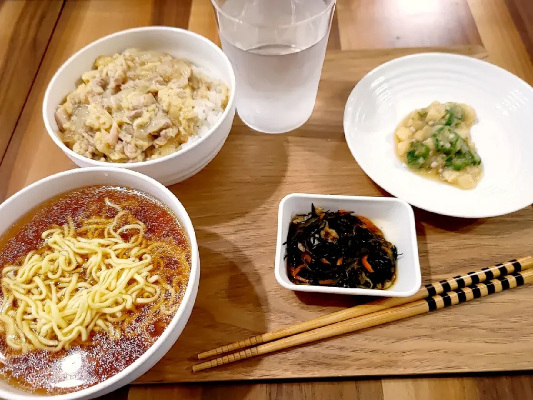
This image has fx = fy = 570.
(1) How long is the hijiki seaweed salad at its longest point? Use cm. Leave out the unit.
Solution: 7.0
(2) Looking at the picture, what's the actual width of the white ceramic bowl located at x=164, y=45? Use cm. Leave out the unit.
Solution: 13.1
(3) What's the biggest dimension of the white square dish located at x=378, y=214? Use cm. Leave out the unit.
Solution: 9.2
(4) I'm curious how long the bowl rim located at x=147, y=162 is. Use cm. Leave out the unit.
Solution: 13.0
(5) For the white ceramic bowl located at x=164, y=45 and the bowl rim located at x=147, y=162, which is farther from the camera?
Solution: white ceramic bowl
